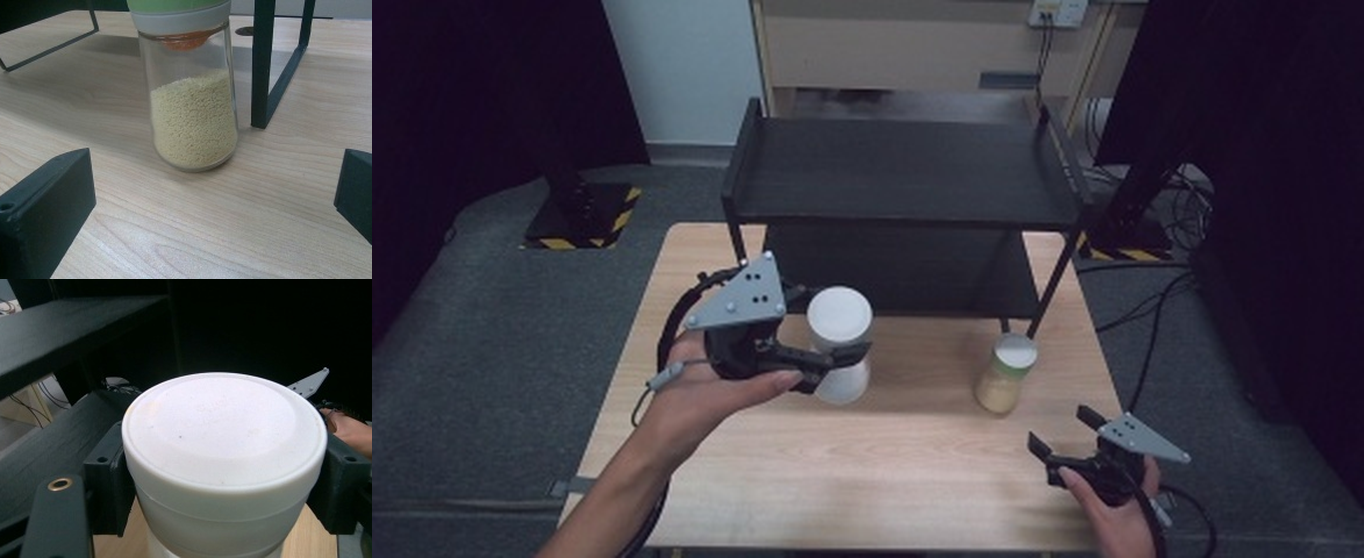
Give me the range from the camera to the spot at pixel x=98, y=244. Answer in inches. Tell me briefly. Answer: 5.9 inches from the camera.
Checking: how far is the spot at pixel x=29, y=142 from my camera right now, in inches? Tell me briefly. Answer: About 9.4 inches.
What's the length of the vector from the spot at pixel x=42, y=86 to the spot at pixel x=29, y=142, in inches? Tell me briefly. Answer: ~4.8 inches
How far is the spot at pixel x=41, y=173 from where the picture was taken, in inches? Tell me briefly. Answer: Somewhere near 2.9 inches.
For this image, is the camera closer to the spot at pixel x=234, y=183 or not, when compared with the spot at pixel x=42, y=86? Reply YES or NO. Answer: YES.
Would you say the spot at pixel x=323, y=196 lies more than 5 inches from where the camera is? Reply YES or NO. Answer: YES.
